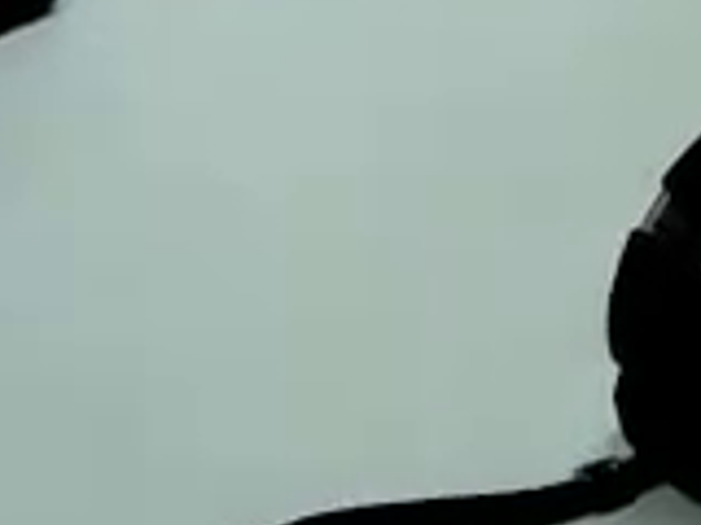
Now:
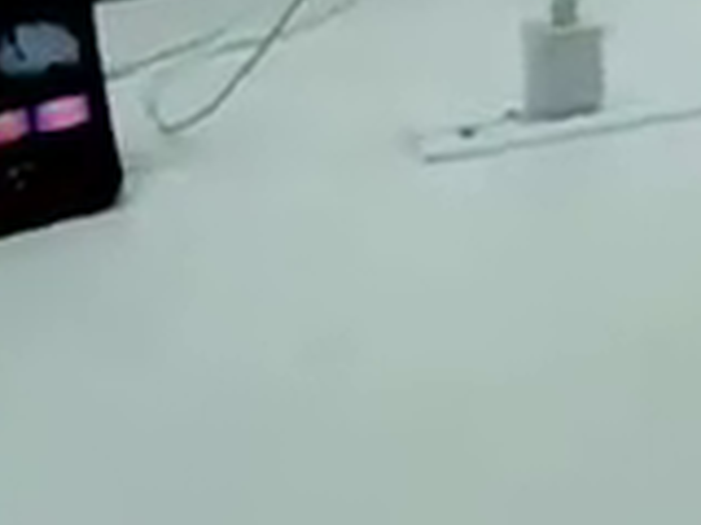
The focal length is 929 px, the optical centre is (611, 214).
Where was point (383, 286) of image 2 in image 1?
[356, 24]
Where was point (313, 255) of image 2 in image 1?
[277, 12]
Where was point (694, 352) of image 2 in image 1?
[640, 36]
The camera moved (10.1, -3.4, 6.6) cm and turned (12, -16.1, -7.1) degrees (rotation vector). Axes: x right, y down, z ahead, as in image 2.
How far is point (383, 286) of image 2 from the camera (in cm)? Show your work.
In image 1: (356, 24)
Lens distortion: too large to triangulate
Estimated depth ≈ 36.7 cm
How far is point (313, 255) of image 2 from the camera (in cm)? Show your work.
In image 1: (277, 12)
Lens distortion: too large to triangulate
Estimated depth ≈ 38.9 cm
